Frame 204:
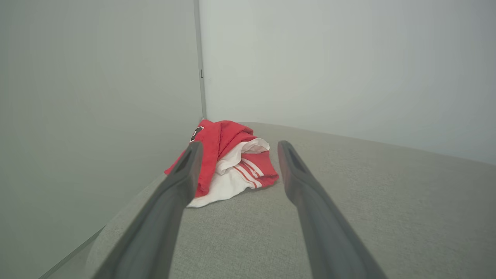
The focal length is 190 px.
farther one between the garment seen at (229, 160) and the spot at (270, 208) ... the garment seen at (229, 160)
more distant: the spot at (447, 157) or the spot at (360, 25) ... the spot at (360, 25)
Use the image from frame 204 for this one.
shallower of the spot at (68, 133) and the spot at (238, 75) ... the spot at (68, 133)
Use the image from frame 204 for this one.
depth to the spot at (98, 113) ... 19 inches
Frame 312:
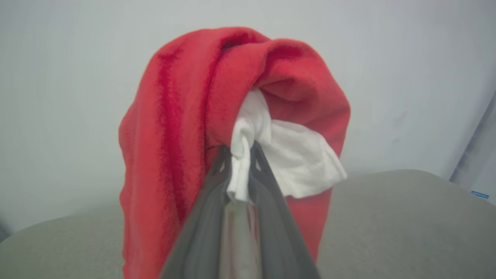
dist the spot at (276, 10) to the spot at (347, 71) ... 11 inches
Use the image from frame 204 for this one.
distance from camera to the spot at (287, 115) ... 31 inches
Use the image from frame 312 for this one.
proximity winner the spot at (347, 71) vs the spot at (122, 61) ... the spot at (122, 61)
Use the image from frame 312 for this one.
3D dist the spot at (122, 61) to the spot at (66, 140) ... 10 inches
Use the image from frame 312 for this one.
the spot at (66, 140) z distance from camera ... 19 inches
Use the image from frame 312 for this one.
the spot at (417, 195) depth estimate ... 18 inches
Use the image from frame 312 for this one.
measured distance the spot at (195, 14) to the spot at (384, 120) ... 28 inches
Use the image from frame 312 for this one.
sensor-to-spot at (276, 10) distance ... 19 inches
